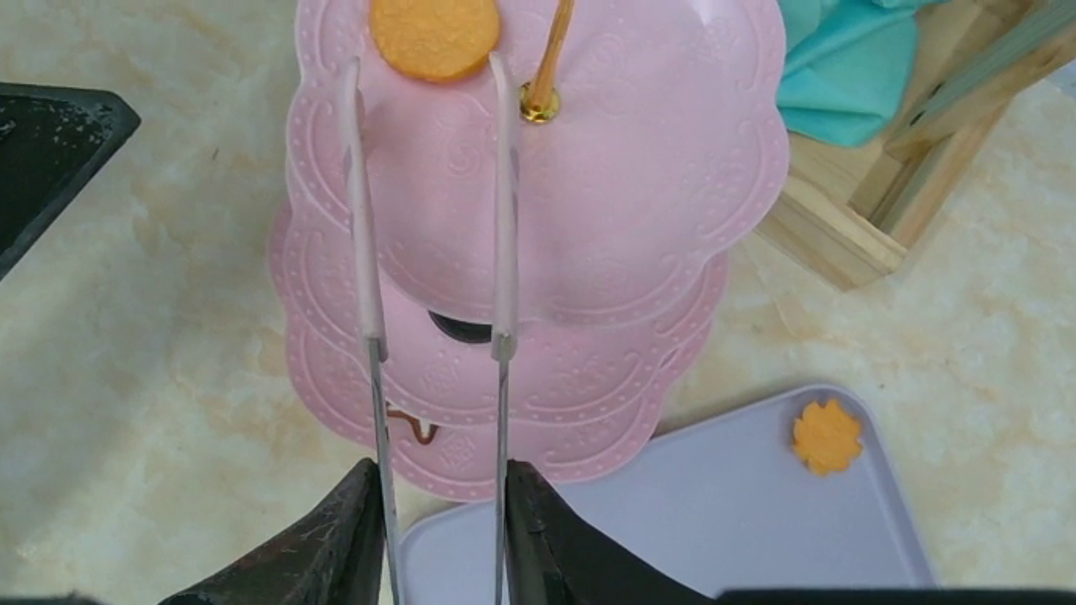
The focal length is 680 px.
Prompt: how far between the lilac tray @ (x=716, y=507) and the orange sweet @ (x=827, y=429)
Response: Just about 0.08 meters.

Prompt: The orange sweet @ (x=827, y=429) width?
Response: That'd be about 0.04 meters.

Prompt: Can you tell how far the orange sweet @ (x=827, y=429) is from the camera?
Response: About 0.40 meters.

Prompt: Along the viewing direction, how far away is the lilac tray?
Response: Somewhere near 0.41 meters.

